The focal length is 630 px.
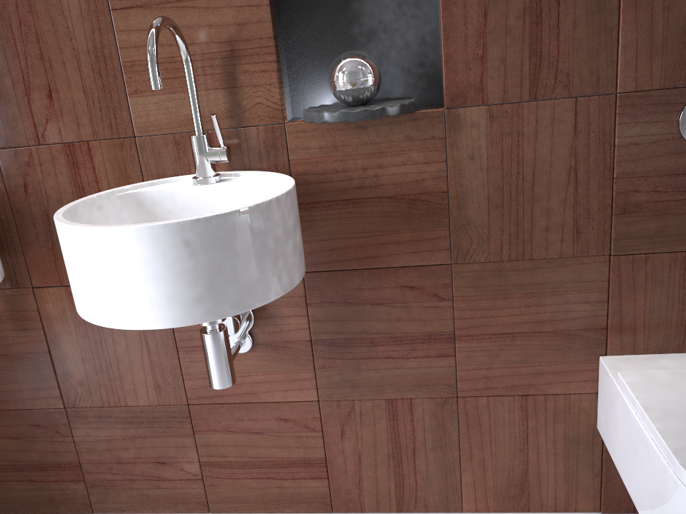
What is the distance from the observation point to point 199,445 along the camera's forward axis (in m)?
1.54

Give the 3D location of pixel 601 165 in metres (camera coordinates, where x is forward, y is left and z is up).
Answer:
(1.23, -0.50, 0.18)

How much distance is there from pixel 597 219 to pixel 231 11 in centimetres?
82

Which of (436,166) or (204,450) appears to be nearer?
(436,166)

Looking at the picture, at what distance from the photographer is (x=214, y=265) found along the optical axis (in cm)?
96

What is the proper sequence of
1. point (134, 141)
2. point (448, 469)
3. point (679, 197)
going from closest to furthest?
point (679, 197) < point (134, 141) < point (448, 469)

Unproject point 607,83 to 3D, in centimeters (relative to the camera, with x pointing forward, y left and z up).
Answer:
(118, -49, 32)

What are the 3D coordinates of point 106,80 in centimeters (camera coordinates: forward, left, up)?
(128, 48, 36)

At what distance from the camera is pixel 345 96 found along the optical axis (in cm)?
119

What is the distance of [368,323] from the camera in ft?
4.55

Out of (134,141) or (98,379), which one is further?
(98,379)

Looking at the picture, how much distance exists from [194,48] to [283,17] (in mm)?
204

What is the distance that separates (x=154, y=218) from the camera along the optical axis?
1273mm

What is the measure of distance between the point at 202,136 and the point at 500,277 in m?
0.67

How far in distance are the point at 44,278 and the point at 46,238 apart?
0.33 ft

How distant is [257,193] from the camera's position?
1235mm

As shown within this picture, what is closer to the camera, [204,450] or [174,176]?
[174,176]

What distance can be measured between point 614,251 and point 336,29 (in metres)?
0.72

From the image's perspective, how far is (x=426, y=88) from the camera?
52.3 inches

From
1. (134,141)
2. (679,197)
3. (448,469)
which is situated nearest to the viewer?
(679,197)

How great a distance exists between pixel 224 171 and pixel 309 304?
338 mm

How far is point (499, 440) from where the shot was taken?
4.74 ft

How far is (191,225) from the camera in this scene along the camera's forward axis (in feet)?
3.06
